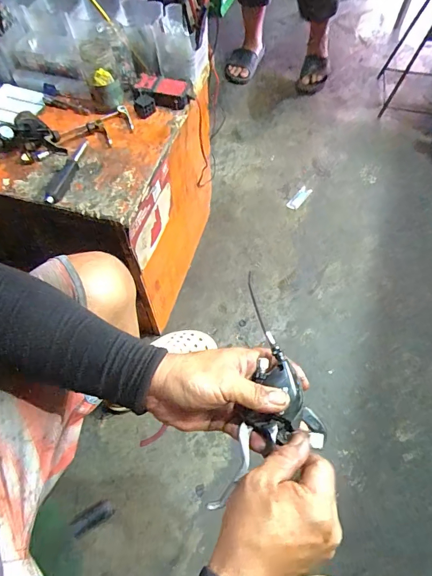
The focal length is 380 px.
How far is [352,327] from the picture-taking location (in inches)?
40.51

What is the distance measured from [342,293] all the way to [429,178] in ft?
1.893

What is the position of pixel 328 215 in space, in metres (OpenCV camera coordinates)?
(0.355, -0.229, 1.210)

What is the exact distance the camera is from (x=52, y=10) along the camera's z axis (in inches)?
30.70

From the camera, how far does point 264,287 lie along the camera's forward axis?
107.9 cm

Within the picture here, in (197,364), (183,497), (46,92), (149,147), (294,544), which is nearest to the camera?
(294,544)

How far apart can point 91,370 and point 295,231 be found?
0.905 metres

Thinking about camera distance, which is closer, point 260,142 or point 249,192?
point 249,192

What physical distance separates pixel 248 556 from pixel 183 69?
772 mm

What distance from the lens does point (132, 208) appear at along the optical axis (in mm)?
617

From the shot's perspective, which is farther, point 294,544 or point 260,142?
point 260,142

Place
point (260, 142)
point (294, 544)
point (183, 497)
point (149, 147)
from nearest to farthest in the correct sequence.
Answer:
point (294, 544), point (149, 147), point (183, 497), point (260, 142)

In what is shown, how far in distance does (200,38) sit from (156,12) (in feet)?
0.355

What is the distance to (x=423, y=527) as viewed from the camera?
2.635 feet

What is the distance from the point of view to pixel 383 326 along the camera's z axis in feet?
3.359

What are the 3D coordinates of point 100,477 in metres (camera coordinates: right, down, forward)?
(-0.253, 0.417, 0.844)

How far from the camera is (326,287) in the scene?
107.8 centimetres

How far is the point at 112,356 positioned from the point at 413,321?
91.1 cm

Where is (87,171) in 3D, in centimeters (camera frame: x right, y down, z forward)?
(-21.9, -20.0, 65.7)

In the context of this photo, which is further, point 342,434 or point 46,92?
point 342,434

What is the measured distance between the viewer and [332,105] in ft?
4.815

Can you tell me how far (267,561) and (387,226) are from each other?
1088 millimetres

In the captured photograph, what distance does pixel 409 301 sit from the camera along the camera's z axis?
1071mm
